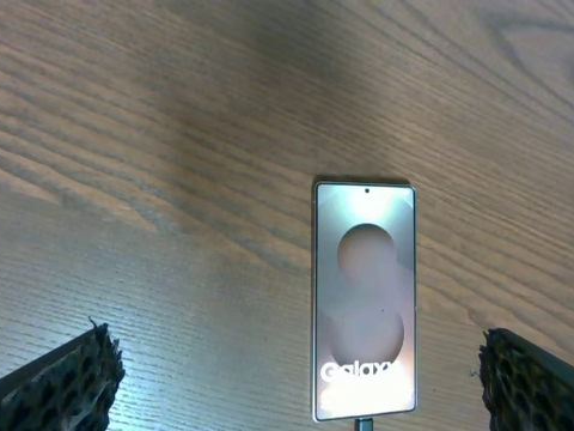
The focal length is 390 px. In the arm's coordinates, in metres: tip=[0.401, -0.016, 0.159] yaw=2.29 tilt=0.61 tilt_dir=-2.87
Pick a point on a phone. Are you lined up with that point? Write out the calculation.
Phone: pixel (366, 298)
Where the gripper would land, going straight down: (215, 289)
Gap right in the image ≈ 0.107 m
Gap up in the image ≈ -0.009 m
Image right, in the arm's axes = (cos(yaw), sin(yaw)) = (cos(2.29), sin(2.29)) = (-0.659, 0.752)
Image up, in the arm's axes = (-sin(yaw), cos(yaw)) = (-0.752, -0.659)
Move = gap right × image right + gap up × image up = 0.107 × (-0.659, 0.752) + (-0.009) × (-0.752, -0.659) = (-0.064, 0.086) m
Goal = tip + move = (0.401, -0.016) + (-0.064, 0.086) = (0.337, 0.070) m
Distance to move = √((-0.064)² + 0.086²) = 0.107 m
Lined up (within 0.02 m)? 0.107 ≥ 0.02, so no
